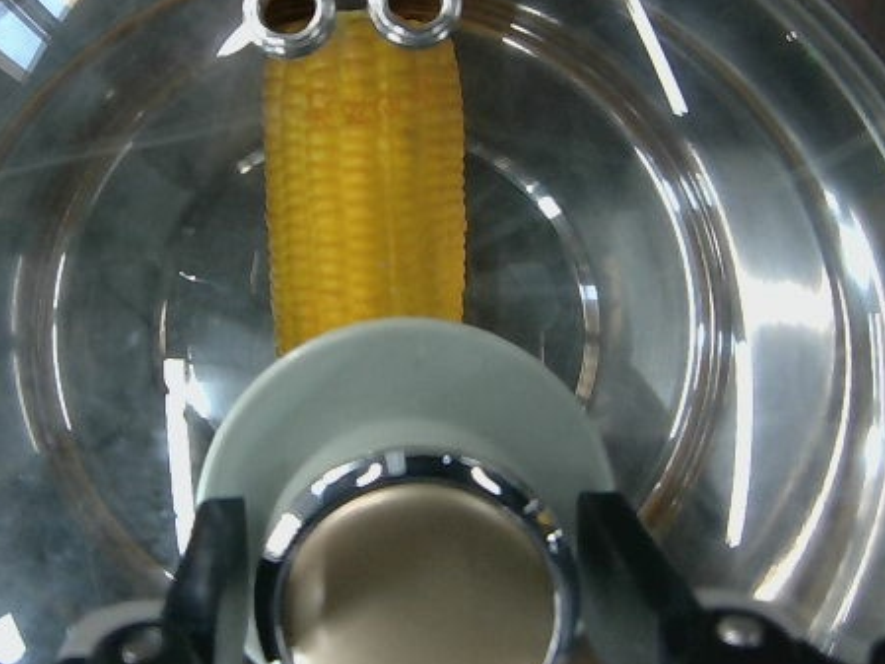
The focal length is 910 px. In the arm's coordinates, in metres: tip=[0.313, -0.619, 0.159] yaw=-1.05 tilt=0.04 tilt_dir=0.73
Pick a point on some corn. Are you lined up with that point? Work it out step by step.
Corn: pixel (361, 115)
Spot straight below the gripper: (410, 541)
Error right in the picture ≈ -0.007 m
Error up in the picture ≈ 0.078 m
Picture right, in the arm's axes = (cos(yaw), sin(yaw)) = (cos(-1.05), sin(-1.05)) = (0.498, -0.867)
Picture up, in the arm's axes = (-sin(yaw), cos(yaw)) = (0.867, 0.498)
Move = error right * picture right + error up * picture up = -0.007 * (0.498, -0.867) + 0.078 * (0.867, 0.498) = (0.064, 0.045) m
New position = tip + move = (0.313, -0.619) + (0.064, 0.045) = (0.377, -0.574) m
Distance to move = sqrt(0.064^2 + 0.045^2) = 0.078 m
Lined up (within 0.02 m)? 0.078 >= 0.02, so no
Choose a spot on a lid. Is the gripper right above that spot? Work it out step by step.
Lid: pixel (716, 205)
Spot straight below the gripper: (410, 541)
Error right in the picture ≈ 0.084 m
Error up in the picture ≈ 0.053 m
Picture right, in the arm's axes = (cos(yaw), sin(yaw)) = (cos(-1.05), sin(-1.05)) = (0.498, -0.867)
Picture up, in the arm's axes = (-sin(yaw), cos(yaw)) = (0.867, 0.498)
Move = error right * picture right + error up * picture up = 0.084 * (0.498, -0.867) + 0.053 * (0.867, 0.498) = (0.088, -0.046) m
New position = tip + move = (0.313, -0.619) + (0.088, -0.046) = (0.401, -0.665) m
Distance to move = sqrt(0.088^2 + (-0.046)^2) = 0.099 m
Lined up (within 0.02 m)? 0.099 >= 0.02, so no
